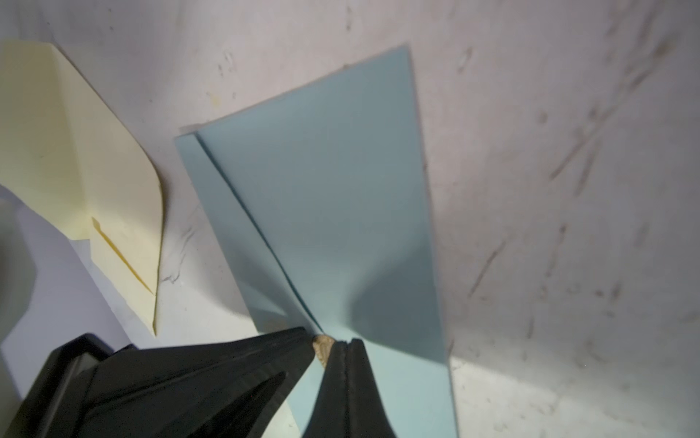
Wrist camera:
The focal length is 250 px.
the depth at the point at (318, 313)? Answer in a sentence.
The distance between the lens and the point at (318, 313) is 4.6 inches.
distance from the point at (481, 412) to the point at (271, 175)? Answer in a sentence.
The Euclidean distance from the point at (481, 412) to the point at (271, 175) measures 4.5 inches.
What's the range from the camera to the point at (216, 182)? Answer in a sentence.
The z-distance from the camera to the point at (216, 182) is 4.6 inches.
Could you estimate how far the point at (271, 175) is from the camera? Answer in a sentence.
Measured from the camera, the point at (271, 175) is 3.8 inches away.
